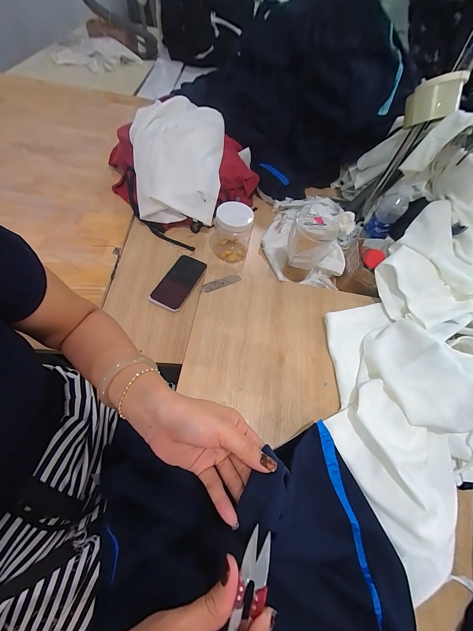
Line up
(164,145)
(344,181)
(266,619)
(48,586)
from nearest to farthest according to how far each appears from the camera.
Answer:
1. (266,619)
2. (48,586)
3. (164,145)
4. (344,181)

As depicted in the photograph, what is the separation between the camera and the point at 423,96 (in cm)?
52.8

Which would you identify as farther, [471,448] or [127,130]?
[127,130]

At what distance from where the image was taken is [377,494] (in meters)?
0.363

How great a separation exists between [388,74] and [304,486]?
1.007 m

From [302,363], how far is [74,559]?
1.513ft

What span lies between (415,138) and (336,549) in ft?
2.846

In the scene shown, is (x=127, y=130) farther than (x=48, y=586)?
Yes

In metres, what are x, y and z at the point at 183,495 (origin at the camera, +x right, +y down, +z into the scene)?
(-0.075, 0.255, 0.331)

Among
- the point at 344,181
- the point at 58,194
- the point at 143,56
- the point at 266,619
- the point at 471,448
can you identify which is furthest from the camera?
the point at 143,56

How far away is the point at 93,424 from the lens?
38.3 centimetres

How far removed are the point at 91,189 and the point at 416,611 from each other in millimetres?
1092

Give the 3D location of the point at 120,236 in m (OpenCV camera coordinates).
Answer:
(-0.311, -0.211, 0.625)

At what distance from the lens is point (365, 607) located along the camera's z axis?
0.297 meters

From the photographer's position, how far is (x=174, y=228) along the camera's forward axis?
0.679 meters

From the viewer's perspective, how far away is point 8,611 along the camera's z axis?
29.8cm

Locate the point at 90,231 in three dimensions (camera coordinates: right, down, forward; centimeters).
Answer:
(-38.5, -22.0, 61.6)

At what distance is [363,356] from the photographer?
0.488 metres

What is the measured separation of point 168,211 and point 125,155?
197mm

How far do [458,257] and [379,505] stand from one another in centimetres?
57.6

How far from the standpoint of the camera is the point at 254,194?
80.9 cm

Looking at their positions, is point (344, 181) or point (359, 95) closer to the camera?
point (359, 95)

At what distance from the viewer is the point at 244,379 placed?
1.469 feet
